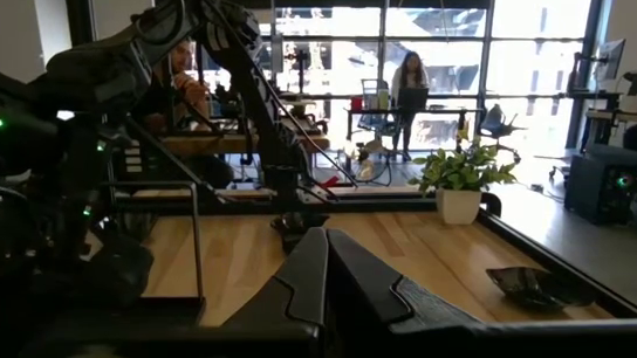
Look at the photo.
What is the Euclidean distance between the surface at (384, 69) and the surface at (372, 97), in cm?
roughly 43.3 cm

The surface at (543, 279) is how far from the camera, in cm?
47.6 cm.

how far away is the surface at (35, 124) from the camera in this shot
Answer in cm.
About 28.3 cm.

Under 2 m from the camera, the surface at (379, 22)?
Nope.

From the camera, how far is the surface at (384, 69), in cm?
Close to 446.4 cm.

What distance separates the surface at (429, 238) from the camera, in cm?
Depth: 66.1 cm.

